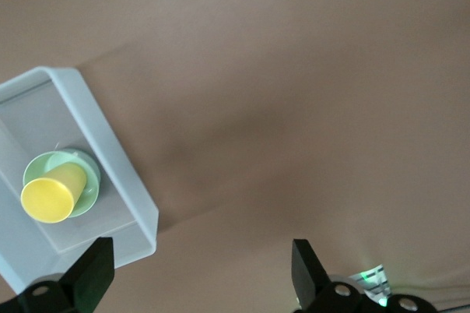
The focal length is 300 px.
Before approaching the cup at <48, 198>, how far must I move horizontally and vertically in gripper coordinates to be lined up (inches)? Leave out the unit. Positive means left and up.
+10.1, -2.7
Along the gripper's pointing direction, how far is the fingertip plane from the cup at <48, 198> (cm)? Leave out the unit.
28.9
